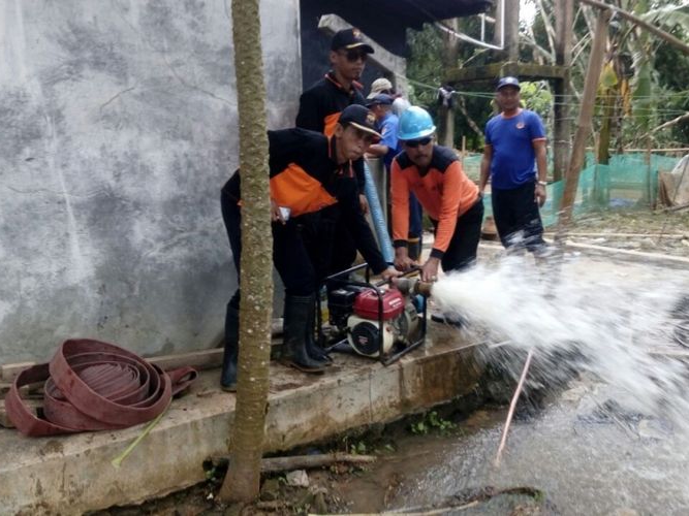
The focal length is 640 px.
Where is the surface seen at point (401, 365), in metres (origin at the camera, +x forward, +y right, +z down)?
(4.57, 0.41, 0.77)

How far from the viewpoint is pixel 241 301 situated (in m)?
3.22

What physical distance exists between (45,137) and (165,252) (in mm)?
1055

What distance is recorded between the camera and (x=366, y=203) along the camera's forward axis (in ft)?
17.7

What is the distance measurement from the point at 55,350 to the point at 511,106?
15.2 feet

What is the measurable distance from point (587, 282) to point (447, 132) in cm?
347

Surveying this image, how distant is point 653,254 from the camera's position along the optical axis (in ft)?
31.4

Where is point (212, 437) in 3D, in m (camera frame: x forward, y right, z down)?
(3.72, -0.77, 1.04)

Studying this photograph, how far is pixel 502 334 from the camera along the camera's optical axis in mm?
5327

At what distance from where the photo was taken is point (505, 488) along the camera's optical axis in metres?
3.83

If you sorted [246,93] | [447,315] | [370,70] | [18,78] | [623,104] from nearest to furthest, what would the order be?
[246,93]
[18,78]
[447,315]
[370,70]
[623,104]

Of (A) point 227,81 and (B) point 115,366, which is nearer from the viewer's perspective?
(B) point 115,366

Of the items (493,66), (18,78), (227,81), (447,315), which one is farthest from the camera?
(493,66)

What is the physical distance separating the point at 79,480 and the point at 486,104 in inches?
936

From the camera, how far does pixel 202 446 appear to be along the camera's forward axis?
12.1ft

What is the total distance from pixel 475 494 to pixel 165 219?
105 inches

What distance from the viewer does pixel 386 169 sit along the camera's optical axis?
649 centimetres

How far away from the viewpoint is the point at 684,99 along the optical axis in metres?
19.5

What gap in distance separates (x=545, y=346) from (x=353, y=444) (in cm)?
184

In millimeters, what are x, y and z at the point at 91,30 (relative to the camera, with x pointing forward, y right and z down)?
(3926, -1554, -1399)

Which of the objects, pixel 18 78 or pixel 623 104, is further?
pixel 623 104

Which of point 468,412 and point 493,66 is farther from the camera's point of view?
point 493,66

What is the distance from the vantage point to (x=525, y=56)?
2644 centimetres
